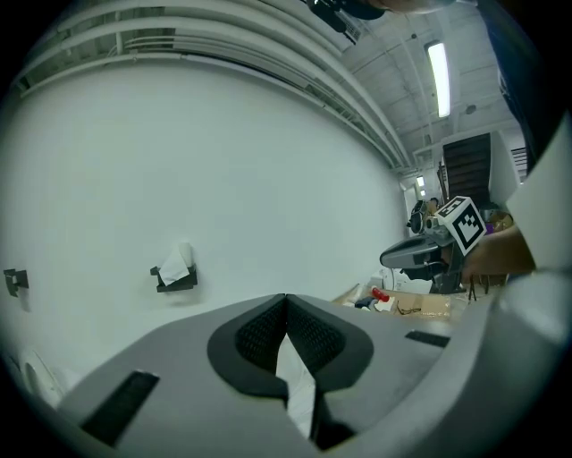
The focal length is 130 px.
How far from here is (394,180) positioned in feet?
9.157

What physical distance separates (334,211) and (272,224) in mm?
604

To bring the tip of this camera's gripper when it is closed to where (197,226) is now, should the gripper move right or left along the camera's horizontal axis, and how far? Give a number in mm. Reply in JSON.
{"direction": "left", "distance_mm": 405}

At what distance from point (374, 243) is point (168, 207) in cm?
196.8

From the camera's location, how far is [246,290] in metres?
0.642

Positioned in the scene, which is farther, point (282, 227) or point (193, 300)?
point (282, 227)

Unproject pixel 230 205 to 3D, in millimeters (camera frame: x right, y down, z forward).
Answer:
(-277, -123, 640)

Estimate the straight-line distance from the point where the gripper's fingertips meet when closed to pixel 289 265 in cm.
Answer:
70.5

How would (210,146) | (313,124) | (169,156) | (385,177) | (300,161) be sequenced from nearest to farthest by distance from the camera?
(169,156) < (210,146) < (300,161) < (313,124) < (385,177)

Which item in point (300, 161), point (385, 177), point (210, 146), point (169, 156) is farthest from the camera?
point (385, 177)

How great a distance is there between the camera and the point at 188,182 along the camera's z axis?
0.533 metres

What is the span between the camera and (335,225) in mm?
1078

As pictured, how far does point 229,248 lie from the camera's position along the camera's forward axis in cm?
62.1

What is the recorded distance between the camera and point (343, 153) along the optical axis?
1.327 metres

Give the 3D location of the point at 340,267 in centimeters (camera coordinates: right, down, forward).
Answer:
(45.7, 31.3, 107.1)

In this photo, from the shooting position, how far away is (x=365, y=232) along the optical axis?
4.544 ft

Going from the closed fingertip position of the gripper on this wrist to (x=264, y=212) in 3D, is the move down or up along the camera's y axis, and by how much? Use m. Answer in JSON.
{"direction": "up", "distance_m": 0.150}

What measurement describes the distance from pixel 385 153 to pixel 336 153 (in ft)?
5.527

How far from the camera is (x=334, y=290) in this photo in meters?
1.014

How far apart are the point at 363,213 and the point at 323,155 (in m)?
0.784

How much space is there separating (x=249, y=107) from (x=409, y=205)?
5.413m

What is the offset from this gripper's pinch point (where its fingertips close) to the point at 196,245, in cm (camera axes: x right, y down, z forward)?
(-40.8, 1.7, 42.9)

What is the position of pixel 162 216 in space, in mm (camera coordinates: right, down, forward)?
(-534, -60, 464)

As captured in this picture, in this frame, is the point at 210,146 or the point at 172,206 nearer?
the point at 172,206

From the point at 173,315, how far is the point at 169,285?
180 millimetres

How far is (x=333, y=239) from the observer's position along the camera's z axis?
1.049m

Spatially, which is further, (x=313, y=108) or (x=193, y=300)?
(x=313, y=108)
